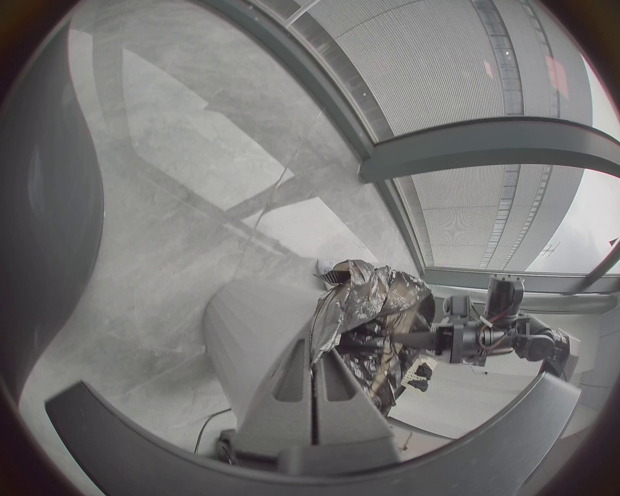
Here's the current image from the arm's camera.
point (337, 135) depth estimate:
525 mm
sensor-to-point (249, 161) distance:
315 mm
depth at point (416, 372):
1201 mm
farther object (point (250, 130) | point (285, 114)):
point (285, 114)
